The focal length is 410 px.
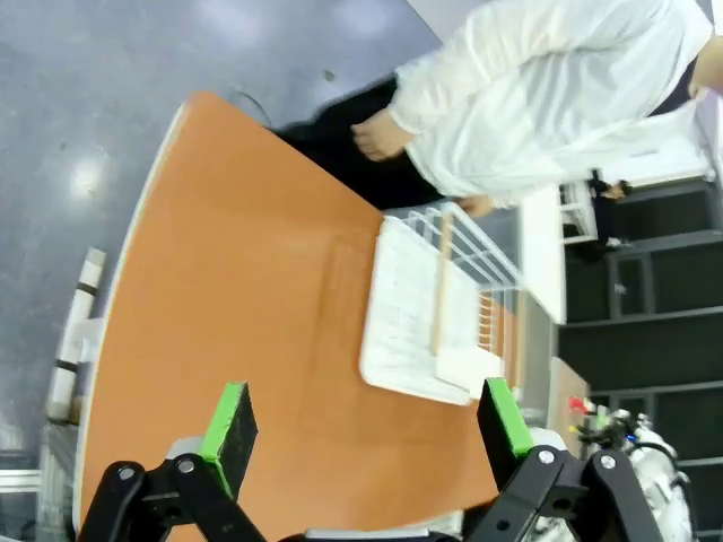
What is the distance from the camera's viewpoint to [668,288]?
4.010 metres

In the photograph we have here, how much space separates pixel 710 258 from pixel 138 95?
5663 millimetres

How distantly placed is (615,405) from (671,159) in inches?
132.71

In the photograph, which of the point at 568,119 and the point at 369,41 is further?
the point at 369,41

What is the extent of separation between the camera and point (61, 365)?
0.941 meters

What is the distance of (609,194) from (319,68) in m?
4.233

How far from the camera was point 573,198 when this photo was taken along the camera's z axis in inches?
159.09

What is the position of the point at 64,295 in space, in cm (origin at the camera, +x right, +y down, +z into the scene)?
(-86.6, 5.2, 98.2)

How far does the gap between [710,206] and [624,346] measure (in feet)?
7.286

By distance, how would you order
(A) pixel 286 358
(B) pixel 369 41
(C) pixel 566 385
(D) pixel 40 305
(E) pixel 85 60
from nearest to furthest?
(A) pixel 286 358 < (D) pixel 40 305 < (E) pixel 85 60 < (C) pixel 566 385 < (B) pixel 369 41

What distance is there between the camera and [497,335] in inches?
45.46

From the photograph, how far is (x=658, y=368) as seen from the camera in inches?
150.63

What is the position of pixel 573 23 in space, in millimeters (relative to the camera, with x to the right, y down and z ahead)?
(385, -461, 570)

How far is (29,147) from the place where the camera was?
35.62 inches

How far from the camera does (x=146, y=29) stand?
1222 mm

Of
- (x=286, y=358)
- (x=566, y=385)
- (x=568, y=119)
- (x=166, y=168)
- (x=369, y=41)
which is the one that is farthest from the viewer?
(x=369, y=41)

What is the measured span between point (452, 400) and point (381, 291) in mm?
349

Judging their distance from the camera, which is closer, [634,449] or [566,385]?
[634,449]

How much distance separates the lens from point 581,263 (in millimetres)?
4889

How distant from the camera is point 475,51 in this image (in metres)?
0.629

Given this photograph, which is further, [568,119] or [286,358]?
[568,119]

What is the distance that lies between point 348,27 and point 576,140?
2059 millimetres

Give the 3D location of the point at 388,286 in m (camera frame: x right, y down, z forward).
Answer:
(0.049, 0.016, 0.739)
